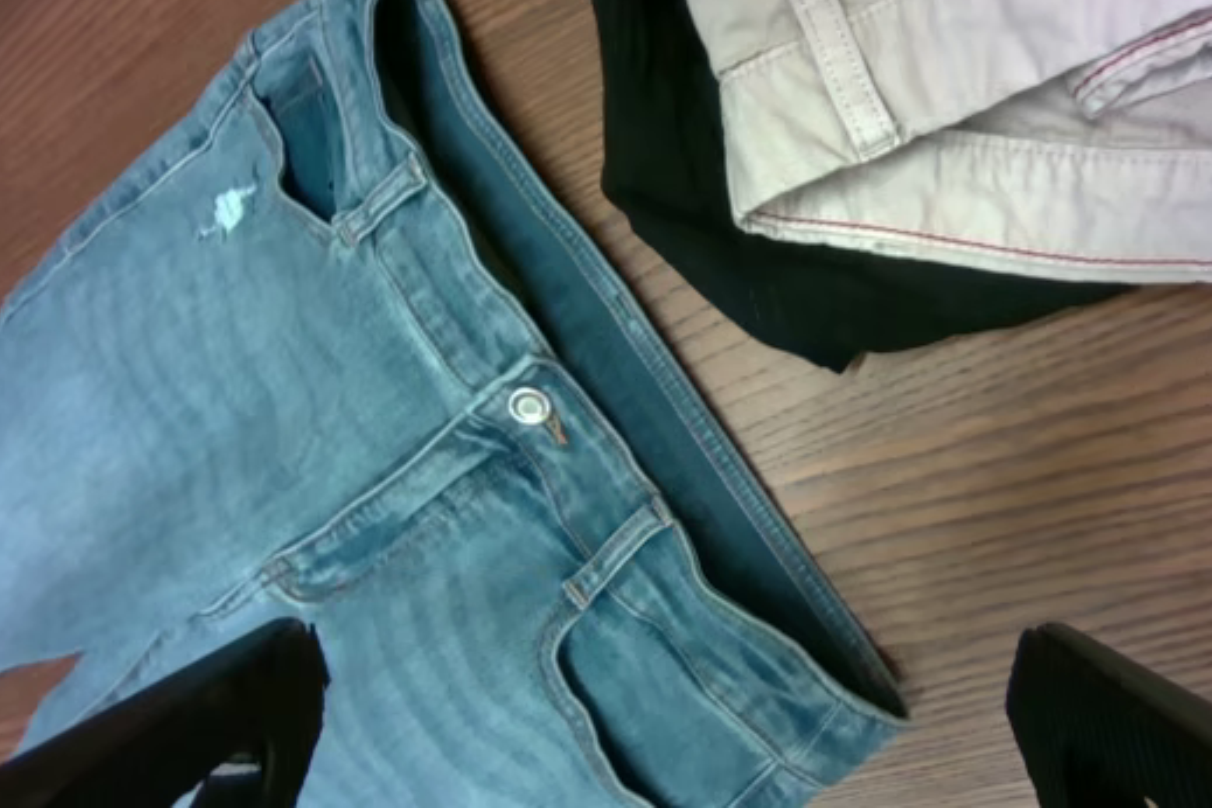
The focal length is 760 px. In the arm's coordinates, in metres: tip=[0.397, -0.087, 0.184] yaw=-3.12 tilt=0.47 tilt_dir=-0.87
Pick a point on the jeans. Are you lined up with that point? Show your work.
Jeans: pixel (316, 402)
Where the gripper would land: (828, 447)
Offset right in the image ≈ -0.217 m
Offset up in the image ≈ 0.011 m
Image right, in the arm's axes = (cos(yaw), sin(yaw)) = (cos(-3.12), sin(-3.12)) = (-1.000, -0.022)
Image up, in the arm's axes = (-sin(yaw), cos(yaw)) = (0.022, -1.000)
Move = offset right × image right + offset up × image up = -0.217 × (-1.000, -0.022) + 0.011 × (0.022, -1.000) = (0.217, -0.006) m
Goal = tip + move = (0.397, -0.087) + (0.217, -0.006) = (0.614, -0.093) m
Length of the move = √(0.217² + (-0.006)²) = 0.217 m
Lined up (within 0.02 m)? 0.217 ≥ 0.02, so no
